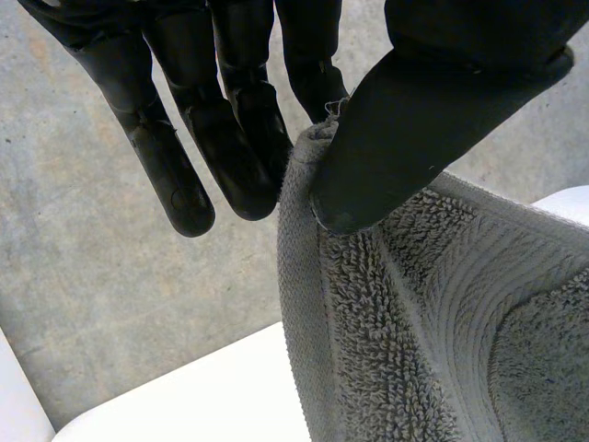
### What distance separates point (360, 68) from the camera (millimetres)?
Approximately 728 mm

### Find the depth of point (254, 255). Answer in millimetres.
Approximately 692 mm

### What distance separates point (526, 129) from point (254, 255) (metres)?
Approximately 0.709 m

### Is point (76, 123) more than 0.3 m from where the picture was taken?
Yep

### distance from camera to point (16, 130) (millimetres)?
Approximately 575 mm

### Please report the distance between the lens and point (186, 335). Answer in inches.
Approximately 26.3 in

